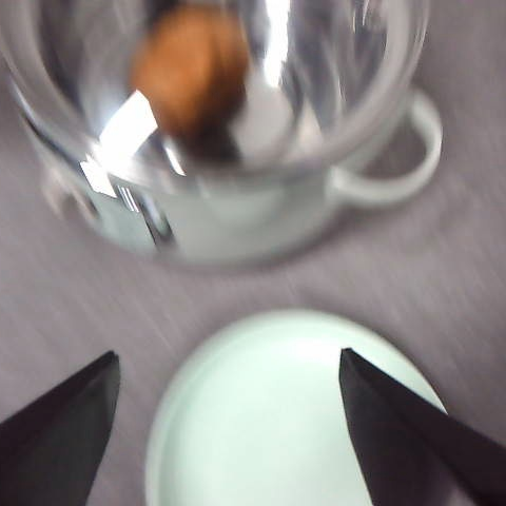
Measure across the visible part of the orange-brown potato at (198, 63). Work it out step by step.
Physical size ≈ 7.8 cm
Opposite edges: (148, 97), (243, 33)
Size in the image = √((243 − 148)² + (97 − 33)²) = 115 px
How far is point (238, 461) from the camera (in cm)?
31.6
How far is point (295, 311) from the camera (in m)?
0.35
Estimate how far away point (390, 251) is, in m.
0.37
